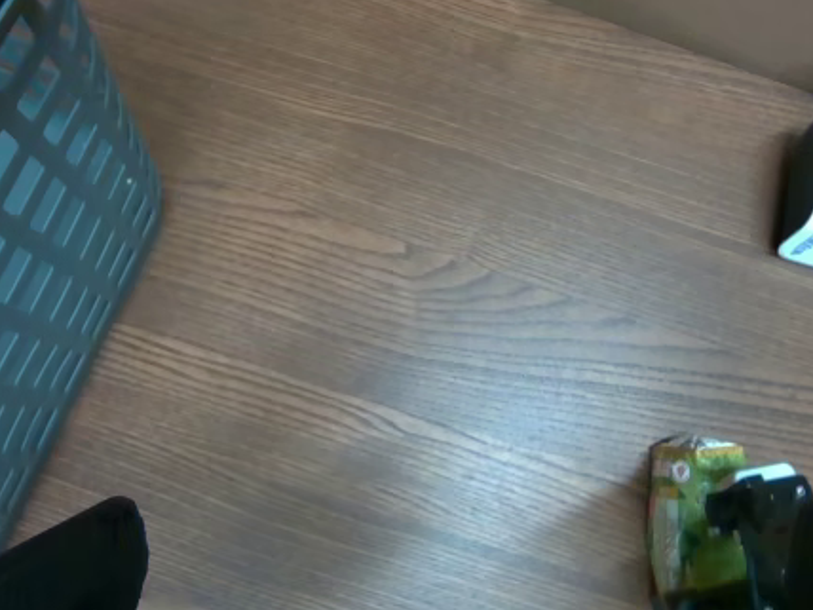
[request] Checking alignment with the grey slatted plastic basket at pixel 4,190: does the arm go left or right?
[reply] left
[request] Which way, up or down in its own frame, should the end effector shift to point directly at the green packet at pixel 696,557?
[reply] down
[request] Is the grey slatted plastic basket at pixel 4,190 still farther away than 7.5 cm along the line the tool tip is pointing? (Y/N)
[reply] Y
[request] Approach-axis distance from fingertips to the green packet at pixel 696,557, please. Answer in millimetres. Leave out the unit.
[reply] 205
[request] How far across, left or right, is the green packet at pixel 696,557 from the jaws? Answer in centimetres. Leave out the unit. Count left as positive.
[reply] -14.9
